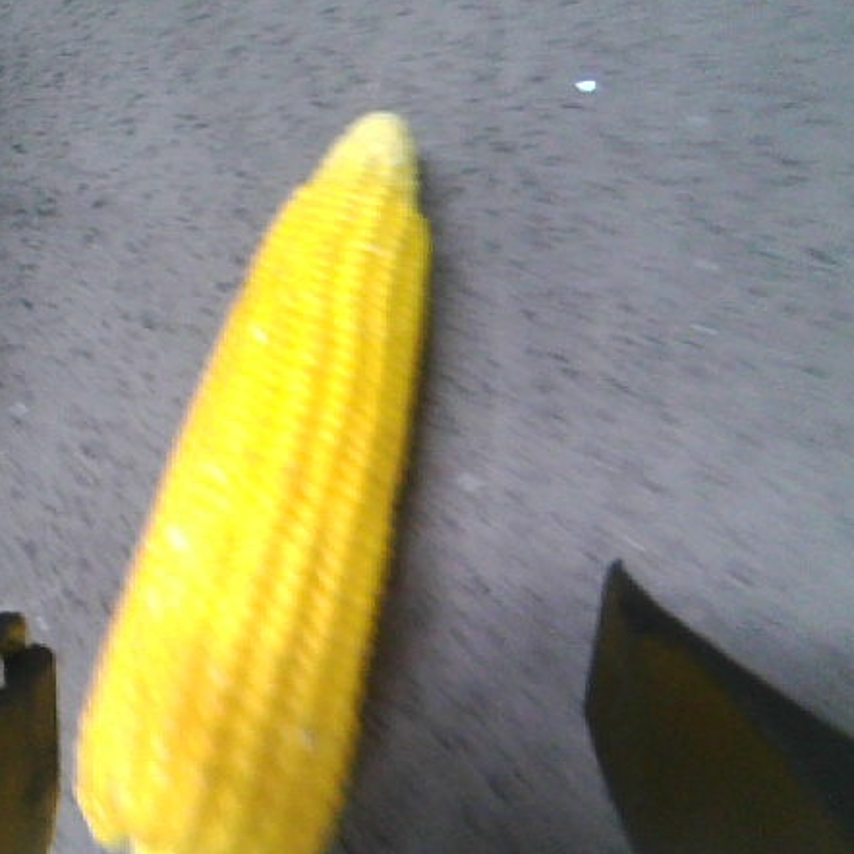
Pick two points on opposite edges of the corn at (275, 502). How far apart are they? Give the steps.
Actual span ≈ 4.8 cm
Edges: (165, 479), (390, 528)
Span in pixels = √((390 - 165)² + (528 - 479)²) = 230 px
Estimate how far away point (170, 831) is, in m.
0.168
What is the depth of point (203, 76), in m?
0.309
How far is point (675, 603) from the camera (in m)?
0.211
